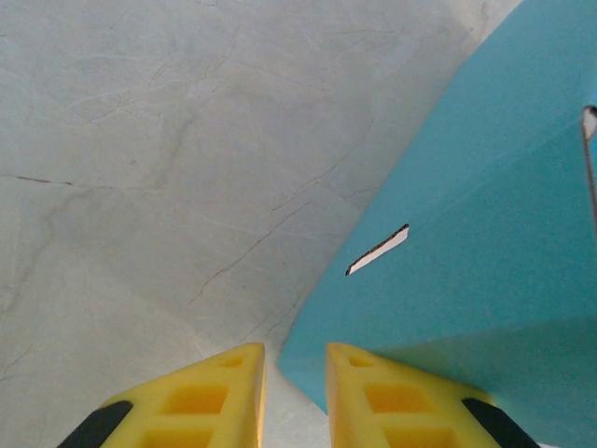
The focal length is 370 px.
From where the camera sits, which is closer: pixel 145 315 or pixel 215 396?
pixel 215 396

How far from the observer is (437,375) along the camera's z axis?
0.072 meters

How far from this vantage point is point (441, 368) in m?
0.072

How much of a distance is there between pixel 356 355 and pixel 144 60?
0.510 feet

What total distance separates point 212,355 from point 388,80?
0.616 ft

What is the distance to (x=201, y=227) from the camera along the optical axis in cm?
15.4

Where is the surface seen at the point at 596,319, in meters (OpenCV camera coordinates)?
(0.039, 0.012, 0.046)

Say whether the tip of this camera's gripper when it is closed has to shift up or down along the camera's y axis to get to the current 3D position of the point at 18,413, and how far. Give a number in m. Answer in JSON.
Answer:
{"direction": "down", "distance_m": 0.024}

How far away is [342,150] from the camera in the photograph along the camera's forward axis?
0.196 meters

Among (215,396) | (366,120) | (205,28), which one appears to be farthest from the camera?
(366,120)

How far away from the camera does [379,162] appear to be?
204mm

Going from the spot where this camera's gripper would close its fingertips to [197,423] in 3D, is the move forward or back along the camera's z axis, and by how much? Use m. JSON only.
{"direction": "back", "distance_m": 0.035}

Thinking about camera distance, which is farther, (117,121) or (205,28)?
(205,28)

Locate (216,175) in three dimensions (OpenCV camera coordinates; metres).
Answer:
(-0.034, -0.022, 0.163)

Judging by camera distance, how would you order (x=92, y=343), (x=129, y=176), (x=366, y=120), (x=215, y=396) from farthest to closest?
(x=366, y=120)
(x=129, y=176)
(x=92, y=343)
(x=215, y=396)

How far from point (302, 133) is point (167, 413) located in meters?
0.152

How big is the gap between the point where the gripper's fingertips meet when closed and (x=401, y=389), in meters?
0.030

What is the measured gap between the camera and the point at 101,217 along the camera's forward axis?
0.456 feet

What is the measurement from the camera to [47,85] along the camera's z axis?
14.4cm

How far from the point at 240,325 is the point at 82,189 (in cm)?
8.1

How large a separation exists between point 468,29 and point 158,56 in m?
0.241

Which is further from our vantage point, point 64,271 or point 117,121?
point 117,121

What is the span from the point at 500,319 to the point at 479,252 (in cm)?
1.6

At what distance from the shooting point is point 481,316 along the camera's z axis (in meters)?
0.061

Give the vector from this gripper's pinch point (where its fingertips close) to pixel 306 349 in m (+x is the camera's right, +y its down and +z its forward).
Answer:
(0.004, 0.007, 0.033)

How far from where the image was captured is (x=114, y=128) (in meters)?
0.150

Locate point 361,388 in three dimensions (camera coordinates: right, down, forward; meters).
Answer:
(0.013, 0.030, 0.068)
